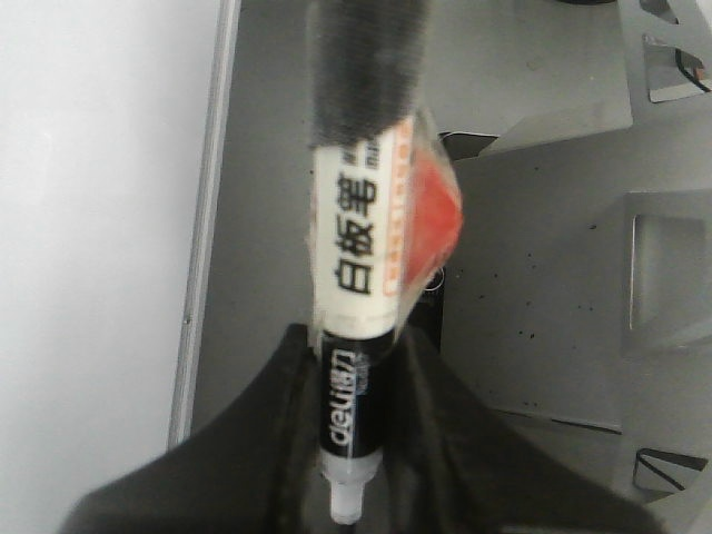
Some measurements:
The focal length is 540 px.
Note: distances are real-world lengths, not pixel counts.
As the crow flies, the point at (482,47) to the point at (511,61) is 6.9 cm.
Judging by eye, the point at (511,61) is 116.5 cm from the camera.
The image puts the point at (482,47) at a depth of 116.5 cm.
